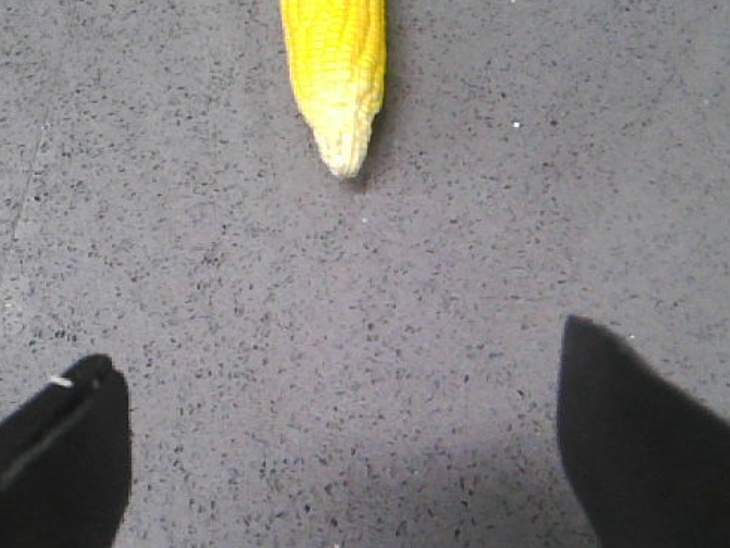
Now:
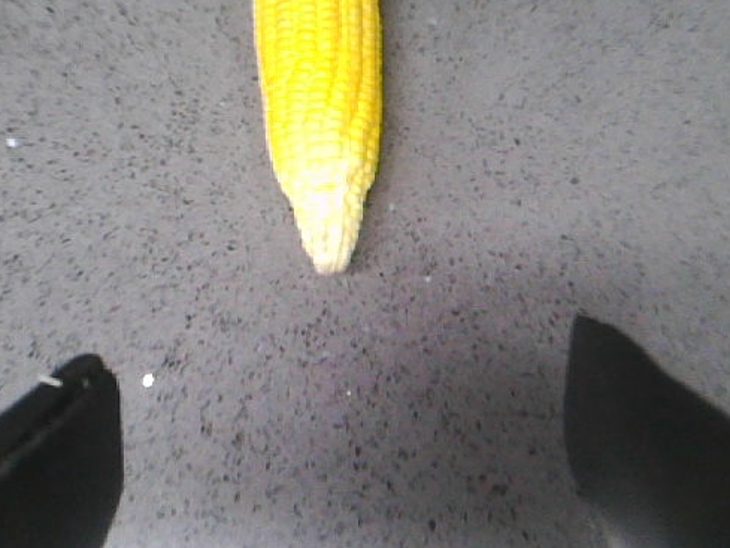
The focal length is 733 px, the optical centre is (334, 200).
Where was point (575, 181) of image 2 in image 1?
[554, 123]
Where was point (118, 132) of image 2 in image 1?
[167, 92]
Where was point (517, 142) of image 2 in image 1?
[503, 95]
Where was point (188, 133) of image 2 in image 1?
[225, 92]
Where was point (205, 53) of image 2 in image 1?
[239, 33]
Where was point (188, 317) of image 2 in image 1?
[224, 226]
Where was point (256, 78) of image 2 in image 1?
[281, 46]
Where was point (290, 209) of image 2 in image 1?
[310, 140]
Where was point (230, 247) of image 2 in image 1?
[260, 174]
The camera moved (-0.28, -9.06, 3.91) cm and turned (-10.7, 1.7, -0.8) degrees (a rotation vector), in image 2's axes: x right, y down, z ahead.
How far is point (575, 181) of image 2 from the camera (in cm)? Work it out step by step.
Match in image 1: (554, 123)
Lens distortion: small
With the camera's turn undone = (554, 123) rotated by (10.7, -1.7, 0.8) degrees = (540, -15)
Parallax in y = -15 − 181 = -196 px
Pixels from centre = -15 − 200 = -215 px
Depth = (focal length × move down − pixels from centre × move ahead) / parallax = (733 × (-9.06) − (-215) × 3.91) / (-196) = (-6640.98 − (-840.65)) / (-196) = -5800.33 / (-196) = 29.6 cm
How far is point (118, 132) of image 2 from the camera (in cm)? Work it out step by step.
Match in image 1: (167, 92)
Lens distortion: small
With the camera's turn undone = (167, 92) rotated by (10.7, -1.7, 0.8) degrees = (138, -58)
Parallax in y = -58 − 132 = -190 px
Pixels from centre = -58 − 200 = -258 px
Depth = (focal length × move down − pixels from centre × move ahead) / parallax = (733 × (-9.06) − (-258) × 3.91) / (-190) = (-6640.98 − (-1008.78)) / (-190) = -5632.2 / (-190) = 29.6 cm
